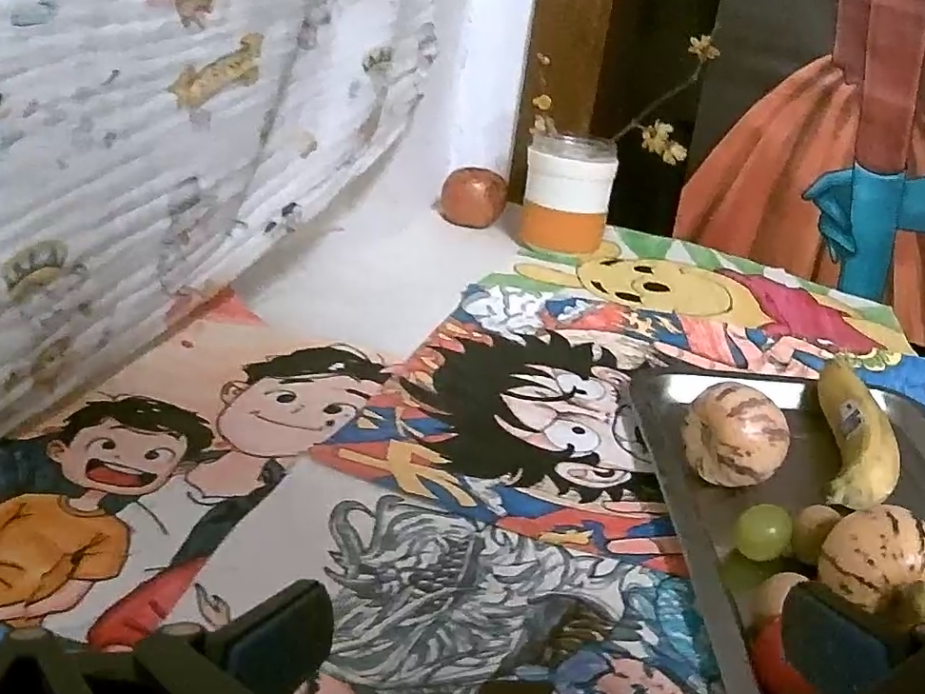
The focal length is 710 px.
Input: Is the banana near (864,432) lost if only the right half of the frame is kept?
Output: No.
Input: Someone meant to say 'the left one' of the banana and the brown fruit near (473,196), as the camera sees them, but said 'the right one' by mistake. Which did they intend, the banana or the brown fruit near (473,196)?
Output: The brown fruit.
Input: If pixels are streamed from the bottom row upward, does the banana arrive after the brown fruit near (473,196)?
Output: No.
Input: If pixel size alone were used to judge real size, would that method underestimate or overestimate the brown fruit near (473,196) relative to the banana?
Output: Underestimate.
